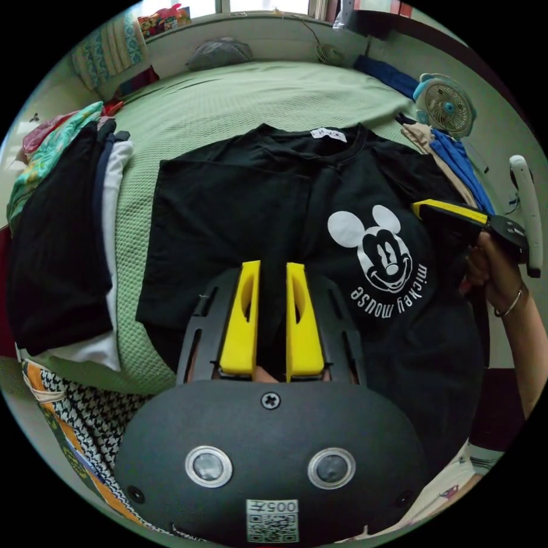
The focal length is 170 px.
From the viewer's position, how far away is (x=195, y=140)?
0.687ft

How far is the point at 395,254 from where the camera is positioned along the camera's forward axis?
175 millimetres

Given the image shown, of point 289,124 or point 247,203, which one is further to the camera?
point 289,124

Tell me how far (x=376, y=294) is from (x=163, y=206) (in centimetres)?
28.0

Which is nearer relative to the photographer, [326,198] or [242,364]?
[242,364]

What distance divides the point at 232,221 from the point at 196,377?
157mm

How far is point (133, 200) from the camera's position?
0.584 feet

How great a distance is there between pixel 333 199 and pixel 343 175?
57mm

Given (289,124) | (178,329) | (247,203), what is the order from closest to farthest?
(178,329), (247,203), (289,124)

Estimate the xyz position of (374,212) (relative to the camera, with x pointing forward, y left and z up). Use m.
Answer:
(0.187, -0.133, 0.080)

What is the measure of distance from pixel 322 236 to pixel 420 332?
181 mm

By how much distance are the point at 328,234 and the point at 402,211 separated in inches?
5.36

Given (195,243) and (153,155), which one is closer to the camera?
(195,243)

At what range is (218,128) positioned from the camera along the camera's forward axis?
220 mm

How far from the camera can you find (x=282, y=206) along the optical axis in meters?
0.182

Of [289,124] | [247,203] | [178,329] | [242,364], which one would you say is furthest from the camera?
[289,124]

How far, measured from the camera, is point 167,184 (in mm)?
180

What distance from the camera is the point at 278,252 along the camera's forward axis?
0.172 metres

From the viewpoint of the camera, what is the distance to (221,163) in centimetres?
18.5

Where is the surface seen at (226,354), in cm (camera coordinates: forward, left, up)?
(6.7, 2.1, -3.5)

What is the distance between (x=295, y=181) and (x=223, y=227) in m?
0.104

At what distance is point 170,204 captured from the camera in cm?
17.4

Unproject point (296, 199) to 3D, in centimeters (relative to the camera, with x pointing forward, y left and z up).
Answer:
(18.4, -2.6, 8.7)
